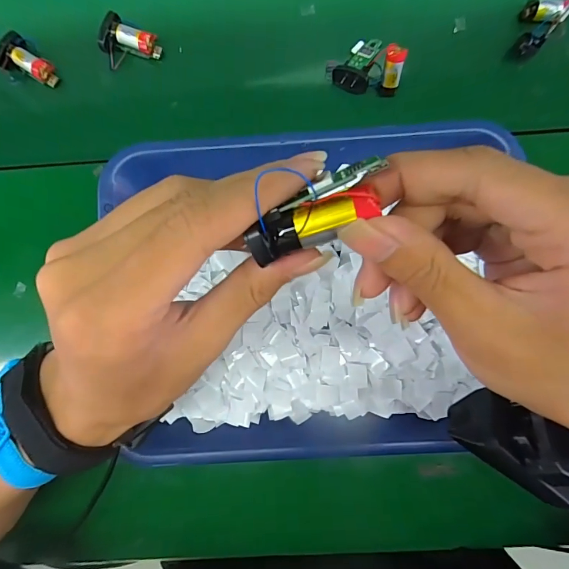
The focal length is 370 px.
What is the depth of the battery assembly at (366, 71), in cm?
31.5
